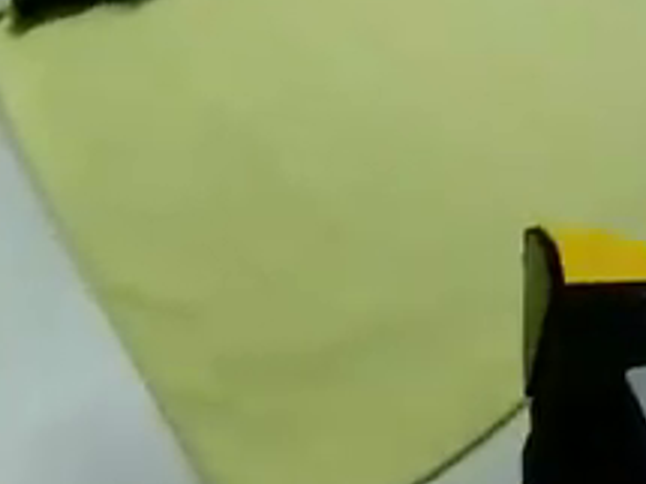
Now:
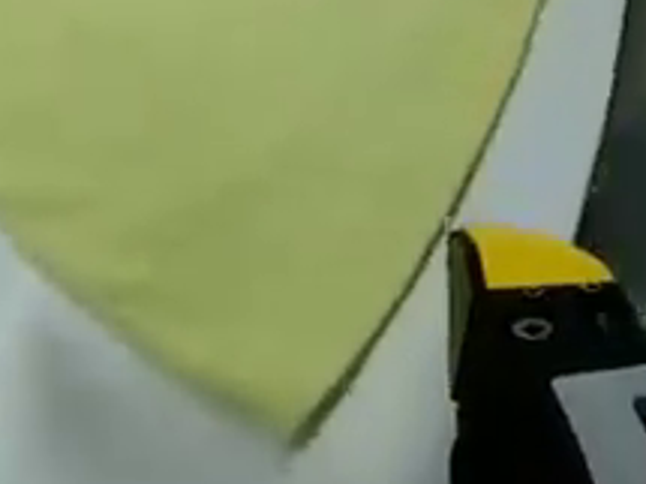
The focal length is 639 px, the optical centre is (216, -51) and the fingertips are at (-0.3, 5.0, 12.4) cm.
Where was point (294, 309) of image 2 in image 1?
[334, 462]
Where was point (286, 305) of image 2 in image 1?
[329, 457]
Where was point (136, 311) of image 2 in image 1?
[204, 426]
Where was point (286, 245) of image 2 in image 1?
[352, 407]
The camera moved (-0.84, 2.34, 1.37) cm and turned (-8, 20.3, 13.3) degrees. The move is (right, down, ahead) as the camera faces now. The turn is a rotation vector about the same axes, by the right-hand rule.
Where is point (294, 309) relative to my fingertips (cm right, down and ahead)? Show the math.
Match in image 1: (334, 462)
Lens distortion: too large to triangulate
Depth ≈ 13.1 cm
Right of the camera ≈ 1.8 cm
Down from the camera ≈ 8.4 cm
From the fingertips = (right, down, depth) − fingertips = (1.8, 8.4, 13.1) − (-0.3, 5.0, 12.4) = (2.1, 3.4, 0.7) cm
Between the fingers? no
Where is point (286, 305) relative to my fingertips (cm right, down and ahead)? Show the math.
Match in image 1: (329, 457)
Lens distortion: too large to triangulate
Depth ≈ 13.1 cm
Right of the camera ≈ 1.6 cm
Down from the camera ≈ 8.2 cm
From the fingertips = (right, down, depth) − fingertips = (1.6, 8.2, 13.1) − (-0.3, 5.0, 12.4) = (1.9, 3.2, 0.7) cm
Between the fingers? no
